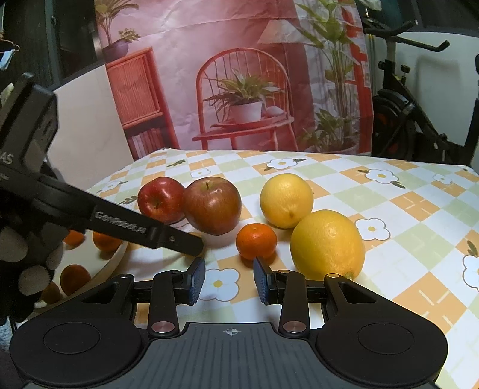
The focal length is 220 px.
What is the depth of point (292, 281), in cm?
9.1
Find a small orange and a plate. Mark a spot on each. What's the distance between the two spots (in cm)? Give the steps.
Small orange: pixel (257, 239), depth: about 19.1 cm
Plate: pixel (93, 257), depth: about 24.6 cm
Offset across the image: about 20.2 cm
Depth offset = 24.6 - 19.1 = 5.5 cm
Total distance = sqrt(offset across the image^2 + depth offset^2) = sqrt(20.2^2 + 5.5^2) = 20.9 cm
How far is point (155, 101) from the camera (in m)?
0.794
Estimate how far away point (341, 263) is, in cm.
12.6
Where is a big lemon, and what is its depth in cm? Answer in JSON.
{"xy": [326, 242], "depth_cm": 13.5}
